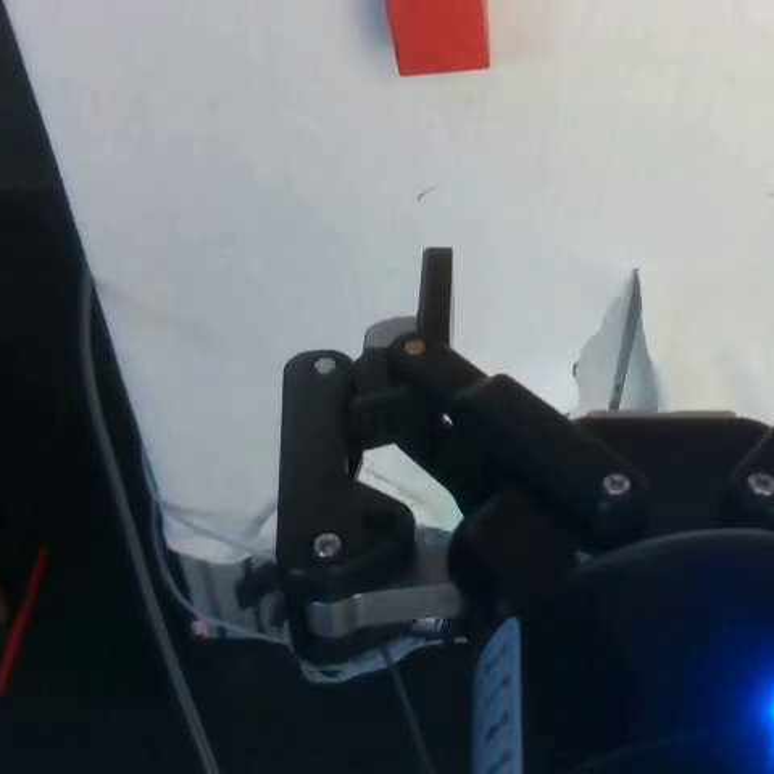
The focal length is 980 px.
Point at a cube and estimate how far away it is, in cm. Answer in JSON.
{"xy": [436, 34], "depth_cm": 50.7}
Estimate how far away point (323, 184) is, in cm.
63.1
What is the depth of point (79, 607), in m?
1.034
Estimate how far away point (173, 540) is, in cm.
91.0
